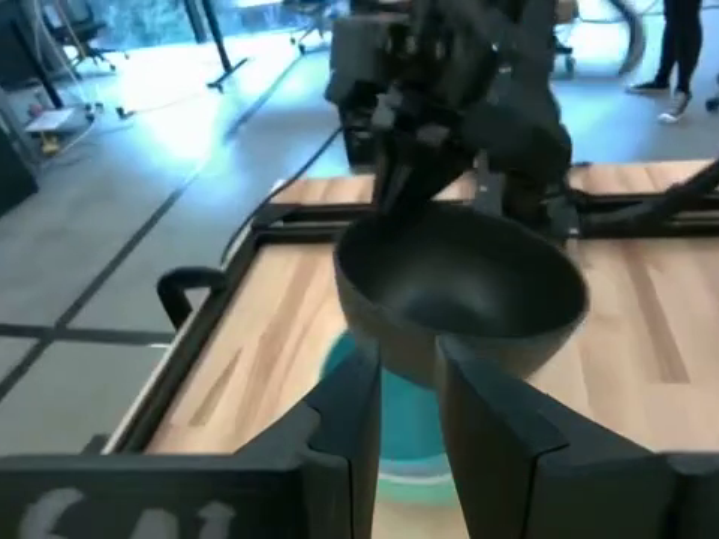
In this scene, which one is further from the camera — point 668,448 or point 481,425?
point 668,448

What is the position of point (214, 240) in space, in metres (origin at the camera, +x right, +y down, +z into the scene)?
(-0.685, -0.138, 2.298)

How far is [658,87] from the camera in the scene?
2.77m

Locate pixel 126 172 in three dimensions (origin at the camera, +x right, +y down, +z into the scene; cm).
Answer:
(-152.1, -63.0, 315.8)

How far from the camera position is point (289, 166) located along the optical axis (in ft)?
9.11

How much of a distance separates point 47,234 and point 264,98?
1898 millimetres

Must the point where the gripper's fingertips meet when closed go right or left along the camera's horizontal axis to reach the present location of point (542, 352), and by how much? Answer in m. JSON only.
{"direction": "right", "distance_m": 0.083}

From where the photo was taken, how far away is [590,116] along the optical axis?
2729mm

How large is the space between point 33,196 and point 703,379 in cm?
365.3

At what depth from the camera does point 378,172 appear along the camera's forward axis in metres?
0.34

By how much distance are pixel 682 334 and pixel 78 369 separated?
1.92m

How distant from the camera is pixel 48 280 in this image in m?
2.31

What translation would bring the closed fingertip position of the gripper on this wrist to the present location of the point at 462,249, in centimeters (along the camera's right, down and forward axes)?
(6.3, -3.5, 23.7)

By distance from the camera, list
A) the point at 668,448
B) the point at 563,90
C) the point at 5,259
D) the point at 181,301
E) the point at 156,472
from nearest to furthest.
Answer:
the point at 156,472 → the point at 668,448 → the point at 181,301 → the point at 5,259 → the point at 563,90

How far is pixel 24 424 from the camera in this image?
1.62 m

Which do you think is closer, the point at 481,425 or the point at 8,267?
the point at 481,425

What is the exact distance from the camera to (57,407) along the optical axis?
1.65 metres

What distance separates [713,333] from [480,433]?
19.80 inches

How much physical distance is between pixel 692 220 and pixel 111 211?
2.87 metres

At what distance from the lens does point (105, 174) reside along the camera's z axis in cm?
319.5

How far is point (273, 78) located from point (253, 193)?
201.0 cm

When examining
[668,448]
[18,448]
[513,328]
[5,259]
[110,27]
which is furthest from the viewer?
[110,27]

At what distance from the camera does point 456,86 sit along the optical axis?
0.29m

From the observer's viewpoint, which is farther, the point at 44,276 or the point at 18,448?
the point at 44,276

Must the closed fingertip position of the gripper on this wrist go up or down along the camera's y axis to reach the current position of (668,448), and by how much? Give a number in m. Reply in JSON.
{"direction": "down", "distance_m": 0.123}

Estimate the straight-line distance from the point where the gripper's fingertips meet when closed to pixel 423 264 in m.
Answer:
0.24

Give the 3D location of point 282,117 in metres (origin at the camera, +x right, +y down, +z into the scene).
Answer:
(-0.544, -1.070, 3.421)
